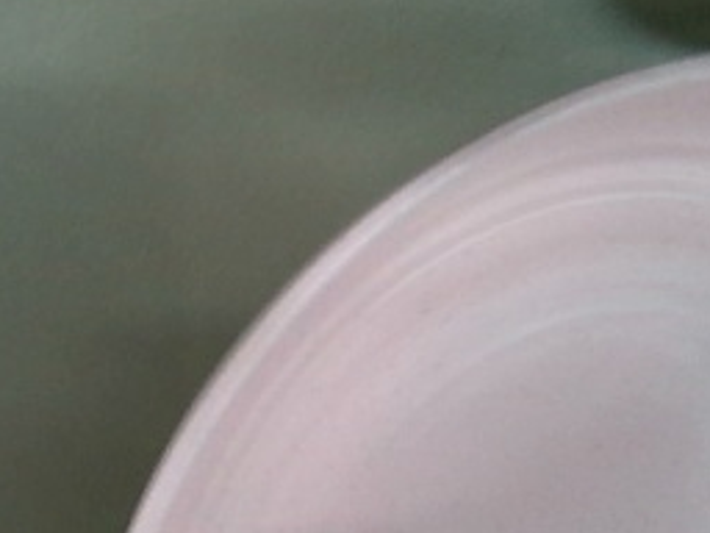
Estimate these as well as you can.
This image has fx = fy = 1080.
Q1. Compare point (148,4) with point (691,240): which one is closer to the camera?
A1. Point (691,240)

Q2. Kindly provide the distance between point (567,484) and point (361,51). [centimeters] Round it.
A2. About 19 cm

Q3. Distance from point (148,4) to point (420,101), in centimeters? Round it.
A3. About 9 cm

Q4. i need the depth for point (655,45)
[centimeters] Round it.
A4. About 37 cm

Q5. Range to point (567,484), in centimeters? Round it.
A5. About 20 cm

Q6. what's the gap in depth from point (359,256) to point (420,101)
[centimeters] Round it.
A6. About 20 cm

